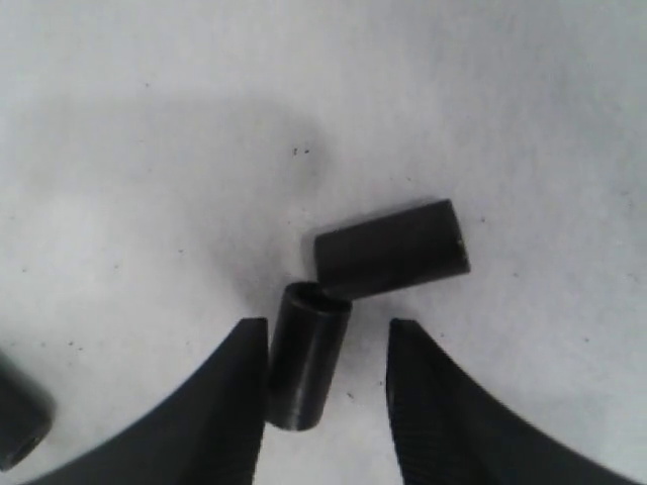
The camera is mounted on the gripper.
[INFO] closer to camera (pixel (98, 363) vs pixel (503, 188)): Pixel (503, 188)
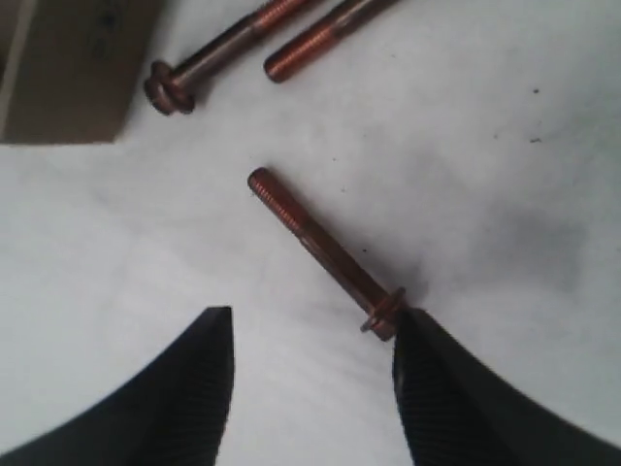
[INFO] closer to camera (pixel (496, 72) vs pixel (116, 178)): Pixel (496, 72)
